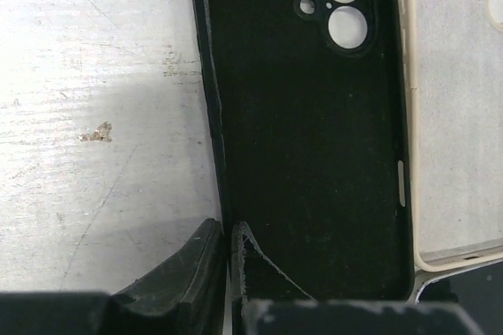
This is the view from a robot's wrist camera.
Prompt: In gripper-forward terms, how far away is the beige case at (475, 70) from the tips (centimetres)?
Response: 7.2 centimetres.

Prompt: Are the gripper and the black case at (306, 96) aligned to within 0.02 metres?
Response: No.

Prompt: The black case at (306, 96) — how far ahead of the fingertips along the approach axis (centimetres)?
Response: 4.1 centimetres.

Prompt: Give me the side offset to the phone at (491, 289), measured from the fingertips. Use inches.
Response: 5.1 inches to the right.

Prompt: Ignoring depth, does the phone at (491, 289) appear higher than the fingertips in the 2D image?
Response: No.

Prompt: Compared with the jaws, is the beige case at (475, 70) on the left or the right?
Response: Right.

